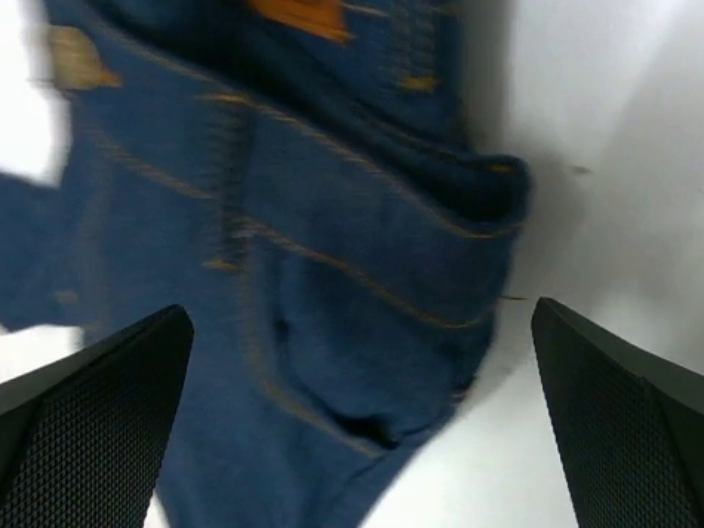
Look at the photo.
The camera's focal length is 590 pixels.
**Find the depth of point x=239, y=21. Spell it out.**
seventeen centimetres

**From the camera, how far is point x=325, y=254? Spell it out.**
eighteen centimetres

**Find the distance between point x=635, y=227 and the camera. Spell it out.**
sixteen centimetres

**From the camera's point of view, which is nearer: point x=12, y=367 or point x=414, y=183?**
point x=414, y=183

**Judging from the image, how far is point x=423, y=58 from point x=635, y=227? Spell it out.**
eight centimetres

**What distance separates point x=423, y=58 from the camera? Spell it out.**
fifteen centimetres

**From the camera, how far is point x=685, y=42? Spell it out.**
thirteen centimetres

